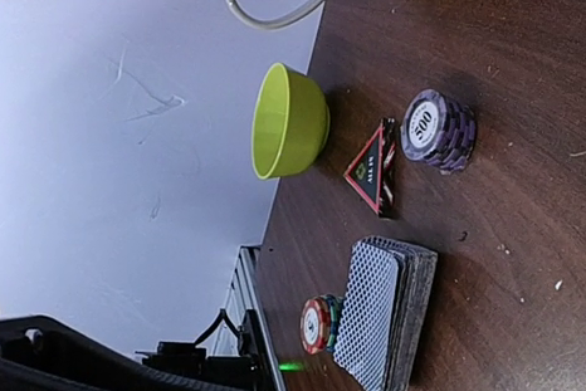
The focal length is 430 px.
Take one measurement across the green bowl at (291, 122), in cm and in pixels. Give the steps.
Actual size: about 9.5 cm
Edge pixels: (291, 69), (291, 175)
Apparent size = 175 - 69 = 106 px
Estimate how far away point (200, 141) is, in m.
0.555
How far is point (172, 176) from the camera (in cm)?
57.9
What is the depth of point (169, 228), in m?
0.627
